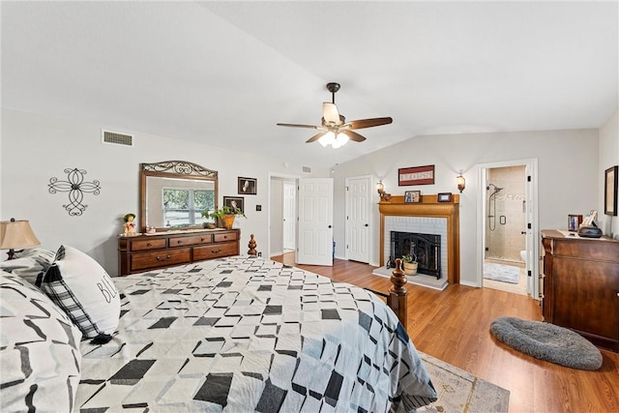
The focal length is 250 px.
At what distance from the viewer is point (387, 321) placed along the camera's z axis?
150 cm

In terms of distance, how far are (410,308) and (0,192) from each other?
4.78 m

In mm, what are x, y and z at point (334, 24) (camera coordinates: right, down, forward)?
(177, -1304, 1796)

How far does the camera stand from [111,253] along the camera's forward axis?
331cm

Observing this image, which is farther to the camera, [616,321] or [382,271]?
[382,271]

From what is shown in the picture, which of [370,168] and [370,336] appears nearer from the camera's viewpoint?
[370,336]

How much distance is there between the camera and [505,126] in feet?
11.6

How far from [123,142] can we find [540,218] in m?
5.85

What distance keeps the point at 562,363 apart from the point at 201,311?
287cm

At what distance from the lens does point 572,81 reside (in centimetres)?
219

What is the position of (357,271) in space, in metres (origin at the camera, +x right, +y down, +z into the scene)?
(0.96, 1.30, 5.02)

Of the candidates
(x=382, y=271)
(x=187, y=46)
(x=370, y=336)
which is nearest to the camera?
(x=370, y=336)

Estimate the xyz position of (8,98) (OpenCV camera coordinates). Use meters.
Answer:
(-3.00, -1.08, 2.49)

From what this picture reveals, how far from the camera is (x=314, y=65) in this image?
7.78 feet

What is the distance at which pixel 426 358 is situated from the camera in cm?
219

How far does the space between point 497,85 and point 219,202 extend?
4070 millimetres

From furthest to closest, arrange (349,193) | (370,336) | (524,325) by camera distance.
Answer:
1. (349,193)
2. (524,325)
3. (370,336)

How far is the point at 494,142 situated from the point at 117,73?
4.95 m

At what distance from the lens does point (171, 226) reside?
12.5 ft

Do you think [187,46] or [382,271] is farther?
[382,271]

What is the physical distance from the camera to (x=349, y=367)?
1188 mm

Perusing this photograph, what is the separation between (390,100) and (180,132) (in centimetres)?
294

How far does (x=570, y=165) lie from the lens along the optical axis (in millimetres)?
3340
